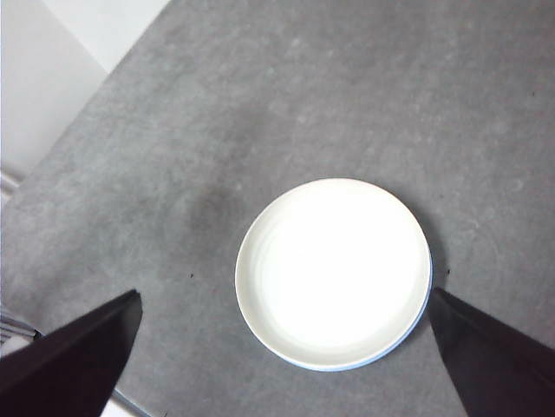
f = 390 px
With respect to the gripper, is the white plate at pixel (334,267) located on the left or on the right? Tell me briefly.
Answer:
From the hand's current position, the white plate at pixel (334,267) is to the right.
What's the camera's distance to the white plate at pixel (334,267)? I need it in millimeters. Tell me briefly.
Answer:
The white plate at pixel (334,267) has a depth from the camera of 425 millimeters.
